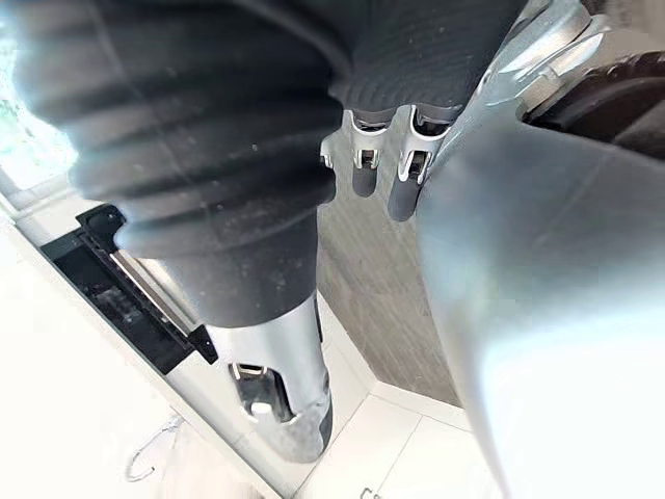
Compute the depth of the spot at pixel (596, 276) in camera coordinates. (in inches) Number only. 3.0
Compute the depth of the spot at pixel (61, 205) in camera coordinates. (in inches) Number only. 41.6
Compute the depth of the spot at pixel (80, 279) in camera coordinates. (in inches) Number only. 41.7
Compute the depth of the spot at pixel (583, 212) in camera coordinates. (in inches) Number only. 3.2
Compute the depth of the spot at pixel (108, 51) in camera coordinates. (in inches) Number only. 1.6
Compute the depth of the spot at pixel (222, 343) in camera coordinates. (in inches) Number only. 2.9
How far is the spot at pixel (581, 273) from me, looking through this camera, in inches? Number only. 3.1
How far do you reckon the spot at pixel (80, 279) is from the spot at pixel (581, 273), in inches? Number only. 52.2
